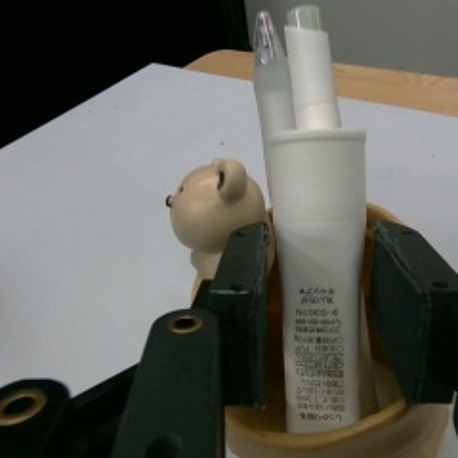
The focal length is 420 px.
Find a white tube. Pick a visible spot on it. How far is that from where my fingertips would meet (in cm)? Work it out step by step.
Where the fingertips would meet: at (318, 252), depth: about 11.2 cm
White tube: at (315, 157), depth: about 8.8 cm
Forward = object depth - fingertip depth = 8.8 - 11.2 = -2.4 cm
Right of the fingertips: about -0.2 cm
Down from the fingertips: about -2.2 cm
Total distance = sqrt(forward^2 + right^2 + down^2) = sqrt((-2.4)^2 + (-0.2)^2 + (-2.2)^2) = 3.3 cm
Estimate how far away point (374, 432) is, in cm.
7.1
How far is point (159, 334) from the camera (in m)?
0.063
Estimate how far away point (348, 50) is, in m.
1.473
